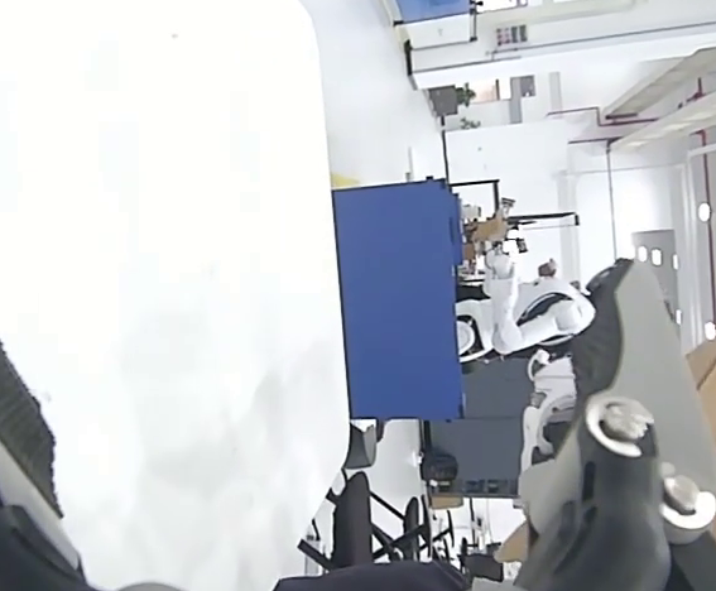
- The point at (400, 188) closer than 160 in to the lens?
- yep
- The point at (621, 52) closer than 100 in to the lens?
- nope
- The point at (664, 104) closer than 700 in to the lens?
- yep
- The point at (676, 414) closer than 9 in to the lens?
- yep
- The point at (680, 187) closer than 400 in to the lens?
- yep
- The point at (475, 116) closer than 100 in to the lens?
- nope
